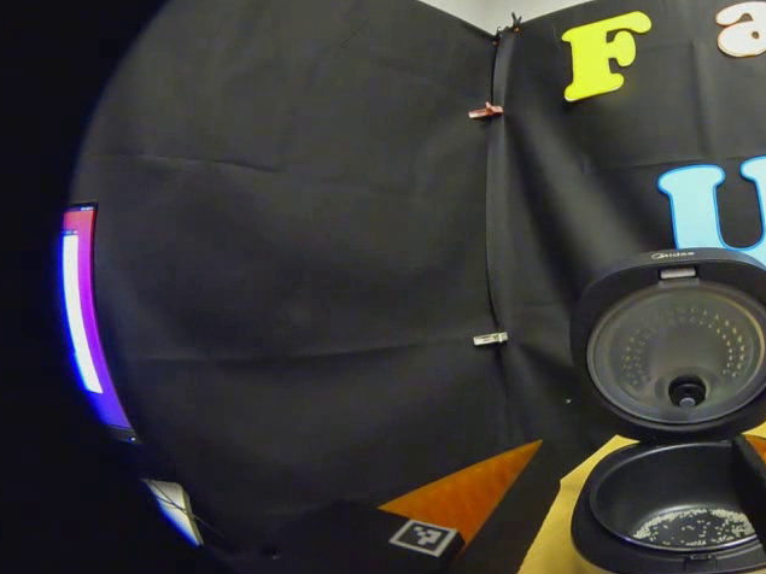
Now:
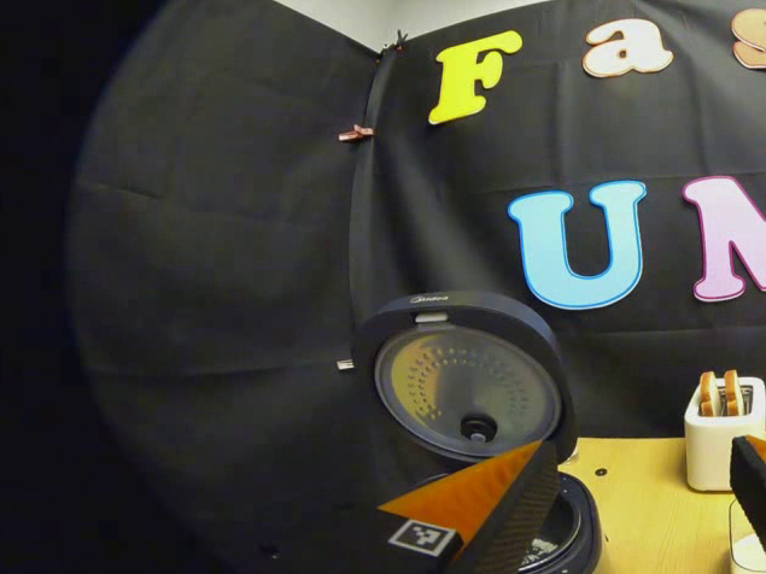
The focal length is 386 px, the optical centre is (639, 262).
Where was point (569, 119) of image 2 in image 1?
[712, 97]
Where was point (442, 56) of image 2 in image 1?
[567, 36]
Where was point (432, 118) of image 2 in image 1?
[568, 95]
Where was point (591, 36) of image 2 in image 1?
[720, 18]
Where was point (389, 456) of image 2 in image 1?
[515, 432]
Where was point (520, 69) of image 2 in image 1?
[653, 48]
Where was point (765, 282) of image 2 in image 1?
out of view
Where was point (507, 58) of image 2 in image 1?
[638, 38]
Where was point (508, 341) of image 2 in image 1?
[753, 299]
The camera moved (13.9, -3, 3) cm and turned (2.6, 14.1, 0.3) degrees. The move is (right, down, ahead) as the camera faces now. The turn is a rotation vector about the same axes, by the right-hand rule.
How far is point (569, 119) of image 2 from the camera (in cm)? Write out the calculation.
In image 1: (712, 97)
Lens distortion: too large to triangulate
Estimated depth ≈ 89.8 cm
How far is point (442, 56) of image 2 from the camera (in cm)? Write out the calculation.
In image 1: (567, 36)
Lens distortion: too large to triangulate
Estimated depth ≈ 93.4 cm
